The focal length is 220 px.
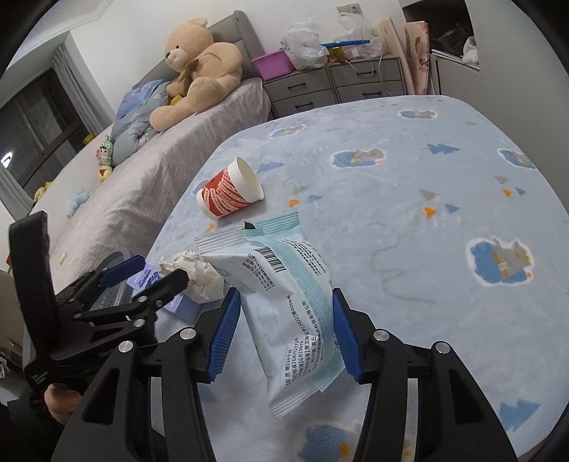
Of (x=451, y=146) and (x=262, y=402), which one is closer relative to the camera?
(x=262, y=402)

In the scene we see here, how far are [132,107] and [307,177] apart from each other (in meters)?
1.817

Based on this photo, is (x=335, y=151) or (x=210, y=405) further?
(x=335, y=151)

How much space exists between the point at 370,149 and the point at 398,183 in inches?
3.87

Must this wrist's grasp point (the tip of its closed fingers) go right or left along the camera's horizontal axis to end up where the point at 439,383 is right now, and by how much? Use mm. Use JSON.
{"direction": "right", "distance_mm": 48}

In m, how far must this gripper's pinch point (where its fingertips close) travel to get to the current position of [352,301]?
0.076

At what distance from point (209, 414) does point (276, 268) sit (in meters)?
0.169

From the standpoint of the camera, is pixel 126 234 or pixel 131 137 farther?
pixel 131 137

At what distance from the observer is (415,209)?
208mm

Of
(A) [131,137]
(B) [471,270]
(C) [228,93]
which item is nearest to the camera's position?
(B) [471,270]

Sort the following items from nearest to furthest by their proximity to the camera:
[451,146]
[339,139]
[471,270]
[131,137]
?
[471,270]
[451,146]
[339,139]
[131,137]

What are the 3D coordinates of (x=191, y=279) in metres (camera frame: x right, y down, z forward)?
(-0.085, 0.038, 0.183)

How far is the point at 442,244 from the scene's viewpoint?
0.562 ft

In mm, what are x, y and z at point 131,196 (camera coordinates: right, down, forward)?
(-473, -129, 545)

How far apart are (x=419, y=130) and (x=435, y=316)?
32.1 cm

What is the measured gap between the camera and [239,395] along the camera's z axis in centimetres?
15.3

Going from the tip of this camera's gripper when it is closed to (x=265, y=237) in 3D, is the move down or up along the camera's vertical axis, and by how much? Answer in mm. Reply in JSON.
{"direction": "up", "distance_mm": 37}

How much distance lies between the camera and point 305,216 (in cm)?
26.3

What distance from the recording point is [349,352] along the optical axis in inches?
2.98

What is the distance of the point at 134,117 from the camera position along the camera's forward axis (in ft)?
3.905

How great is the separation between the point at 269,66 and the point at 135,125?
41.80 inches

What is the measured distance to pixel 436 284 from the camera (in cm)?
15.3

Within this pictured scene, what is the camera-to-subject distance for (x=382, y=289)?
0.173 metres

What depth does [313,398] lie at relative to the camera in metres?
0.135

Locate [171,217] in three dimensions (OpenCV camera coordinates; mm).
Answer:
(-230, -42, 401)

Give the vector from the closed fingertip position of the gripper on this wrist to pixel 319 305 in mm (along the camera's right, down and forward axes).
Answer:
(16, -3, -25)

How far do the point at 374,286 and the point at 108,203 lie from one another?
750mm
